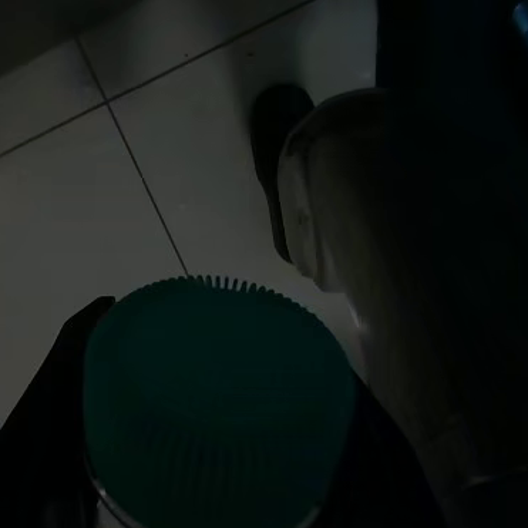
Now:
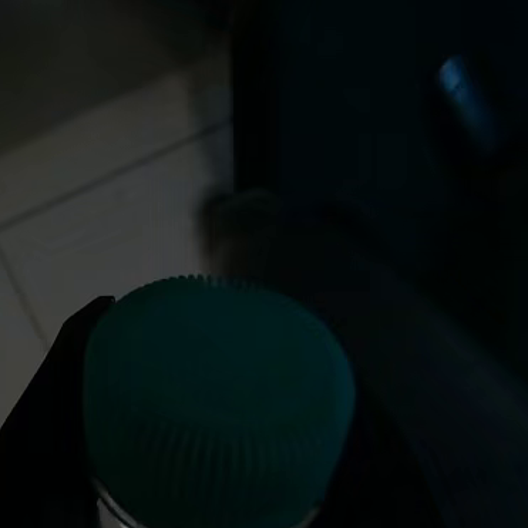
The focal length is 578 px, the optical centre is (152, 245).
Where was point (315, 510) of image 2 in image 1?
on the gripper
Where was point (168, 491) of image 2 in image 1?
on the gripper
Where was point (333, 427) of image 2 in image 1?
on the gripper
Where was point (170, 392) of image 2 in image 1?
on the gripper
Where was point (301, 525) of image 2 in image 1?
on the gripper
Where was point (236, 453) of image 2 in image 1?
on the gripper
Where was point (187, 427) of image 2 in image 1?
on the gripper
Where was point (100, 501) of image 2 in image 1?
on the gripper
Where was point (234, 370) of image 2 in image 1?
on the gripper
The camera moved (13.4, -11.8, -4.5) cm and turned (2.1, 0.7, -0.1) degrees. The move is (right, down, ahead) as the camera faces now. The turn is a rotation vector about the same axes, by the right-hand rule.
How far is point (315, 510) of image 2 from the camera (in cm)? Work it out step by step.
Same point in image 1: it moves with the camera, so can't triangulate
Depth by eye ~ 6.5 cm
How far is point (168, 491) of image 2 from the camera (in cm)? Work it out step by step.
Same point in image 1: it moves with the camera, so can't triangulate
Depth by eye ~ 6.3 cm
